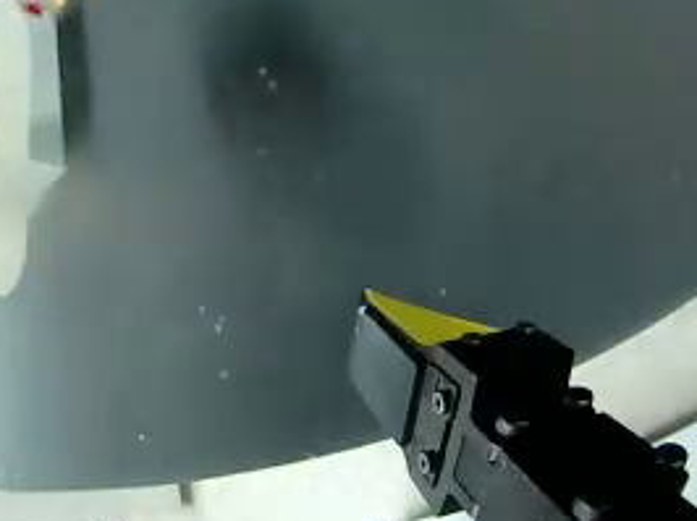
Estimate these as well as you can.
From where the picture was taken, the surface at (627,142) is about 9.5 inches away.
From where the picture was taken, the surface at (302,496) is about 50.2 inches away.
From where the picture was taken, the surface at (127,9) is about 21.4 inches away.
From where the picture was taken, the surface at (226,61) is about 16.8 inches away.
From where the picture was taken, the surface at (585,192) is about 10.0 inches away.
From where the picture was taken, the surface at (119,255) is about 19.7 inches away.
